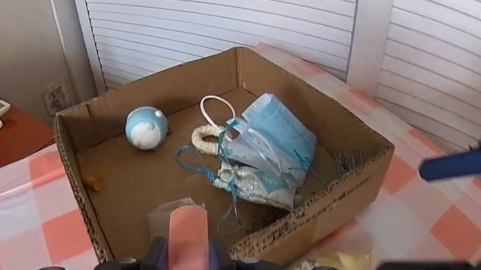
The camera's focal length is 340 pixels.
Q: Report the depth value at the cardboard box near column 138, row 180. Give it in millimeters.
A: 348 mm or so.
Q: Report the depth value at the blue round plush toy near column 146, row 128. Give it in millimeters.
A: 351 mm or so.
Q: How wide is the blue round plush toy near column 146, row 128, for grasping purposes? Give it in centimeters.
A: 4.4 cm wide.
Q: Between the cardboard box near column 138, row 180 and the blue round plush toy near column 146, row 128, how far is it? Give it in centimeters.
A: About 5.4 cm.
